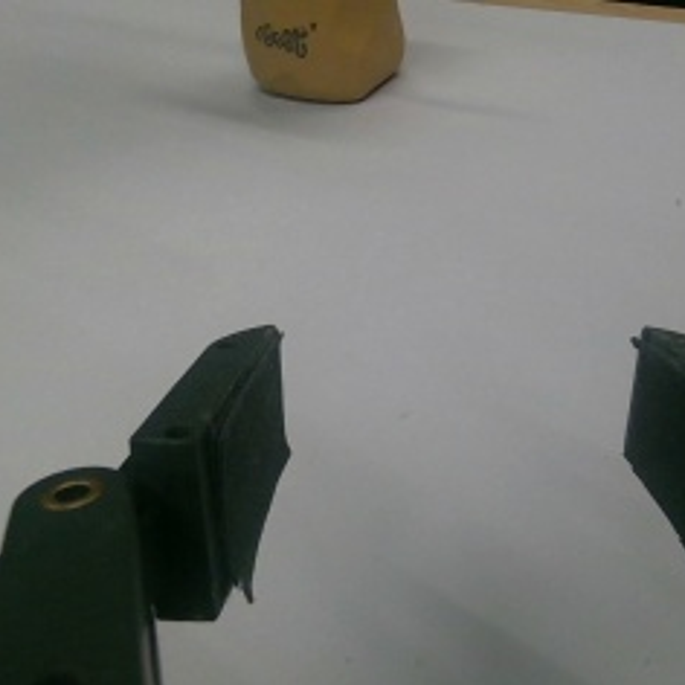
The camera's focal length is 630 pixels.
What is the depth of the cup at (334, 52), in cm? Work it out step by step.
Physical size ≈ 8.1 cm
Opposite edges: (245, 52), (402, 52)
Apparent size = 402 - 245 = 157 px
Distance from the camera = focal length · physical size / apparent size = 630 · 8.1 / 157 = 32.5 cm
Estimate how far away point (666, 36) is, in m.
0.353
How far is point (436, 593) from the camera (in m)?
0.136
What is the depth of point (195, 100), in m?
0.345
